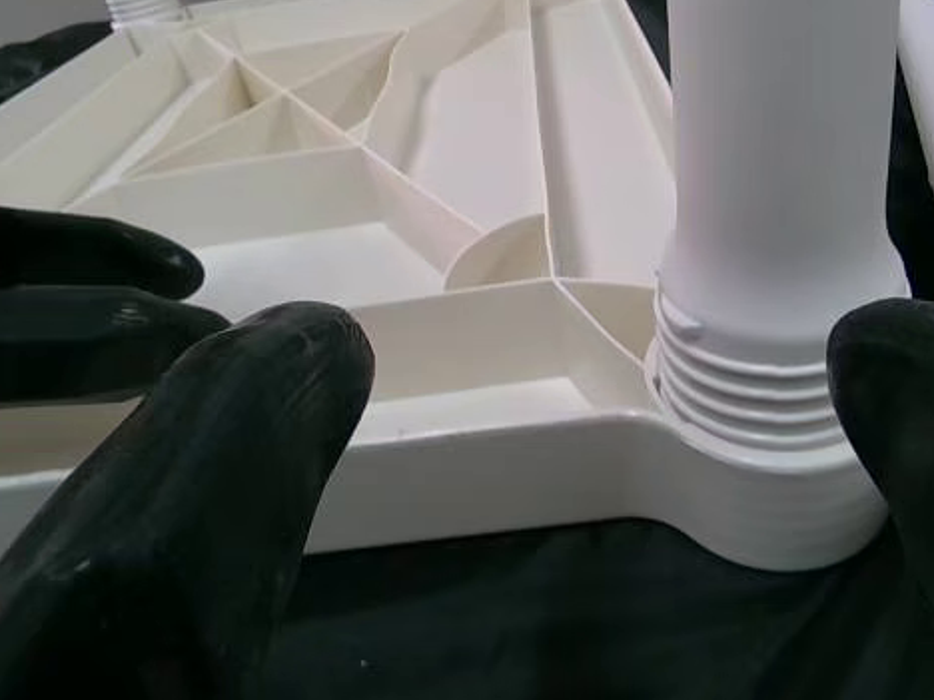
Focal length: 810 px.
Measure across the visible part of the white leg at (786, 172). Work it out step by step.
Real size ~ 3.3 cm
Edge pixels: (677, 170), (885, 175)
Size in pixels = sqrt((885 - 677)**2 + (175 - 170)**2) = 208 px
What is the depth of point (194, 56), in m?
0.517
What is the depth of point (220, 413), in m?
0.068
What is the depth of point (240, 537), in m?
0.065
